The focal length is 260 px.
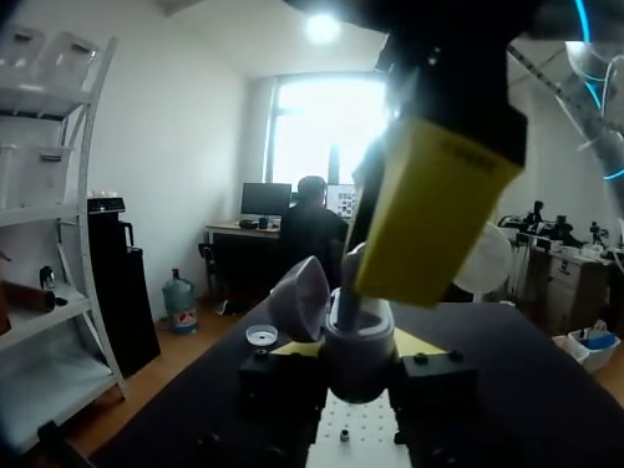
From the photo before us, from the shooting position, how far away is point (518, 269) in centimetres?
180.7

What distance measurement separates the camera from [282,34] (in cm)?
188.5

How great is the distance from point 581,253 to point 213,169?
128.84 inches

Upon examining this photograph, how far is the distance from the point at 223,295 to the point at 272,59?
252.4 centimetres

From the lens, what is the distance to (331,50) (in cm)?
213.1

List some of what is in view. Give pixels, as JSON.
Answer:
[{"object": "case", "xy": [358, 346]}]

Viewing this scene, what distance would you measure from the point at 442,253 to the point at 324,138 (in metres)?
2.938

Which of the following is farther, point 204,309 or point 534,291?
point 204,309

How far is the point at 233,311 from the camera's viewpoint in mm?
2225

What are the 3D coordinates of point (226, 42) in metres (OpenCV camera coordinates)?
(-0.938, -1.838, 1.975)

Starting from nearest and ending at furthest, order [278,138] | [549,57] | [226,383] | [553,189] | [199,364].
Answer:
1. [226,383]
2. [199,364]
3. [549,57]
4. [553,189]
5. [278,138]

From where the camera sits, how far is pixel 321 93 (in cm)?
271.6

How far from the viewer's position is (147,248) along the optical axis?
1.801 m

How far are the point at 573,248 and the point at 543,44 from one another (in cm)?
173.7

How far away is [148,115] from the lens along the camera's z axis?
5.258 feet

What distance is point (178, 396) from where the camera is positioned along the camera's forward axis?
28.0 cm

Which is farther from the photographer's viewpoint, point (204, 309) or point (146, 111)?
point (204, 309)

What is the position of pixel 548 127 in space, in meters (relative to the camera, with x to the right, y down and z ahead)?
(2.271, -1.080, 1.624)
